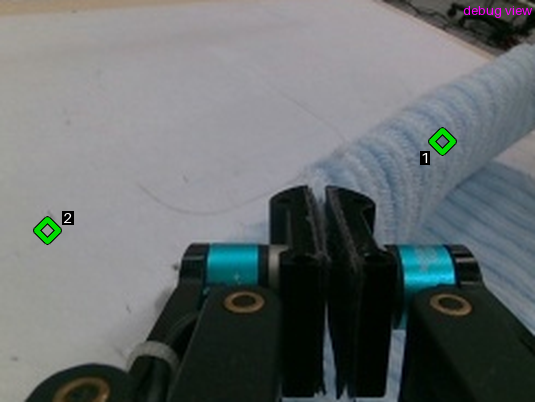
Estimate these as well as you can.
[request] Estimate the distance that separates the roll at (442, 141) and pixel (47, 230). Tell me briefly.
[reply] Around 0.170 meters, point to point.
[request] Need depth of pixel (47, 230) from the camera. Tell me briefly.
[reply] 0.191 meters or so.
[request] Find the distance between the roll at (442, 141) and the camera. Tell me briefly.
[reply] Close to 0.207 meters.
